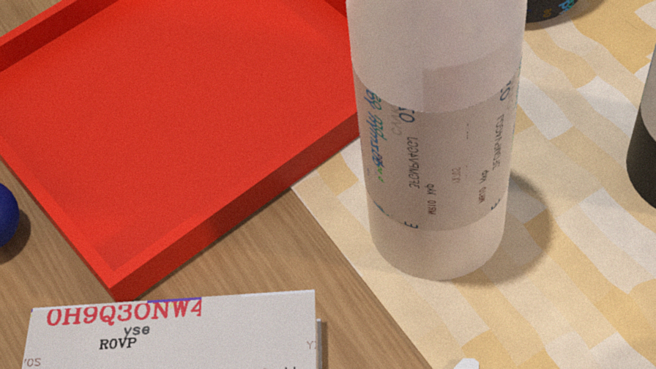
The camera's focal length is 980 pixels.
**Question:** Does the point at x=348, y=121 appear deeper in the image than the point at x=470, y=66? (Y/N)
**Answer:** Y.

**Question:** Does the point at x=70, y=310 appear deeper in the image than the point at x=66, y=94? (Y/N)
**Answer:** N.

**Question:** Judging from the image, how far is the point at x=203, y=207 from the point at x=348, y=121?
**Answer:** About 78mm.

**Question:** Tell me the distance between the point at x=265, y=185 and the point at x=470, y=66.
**Answer:** About 156mm.

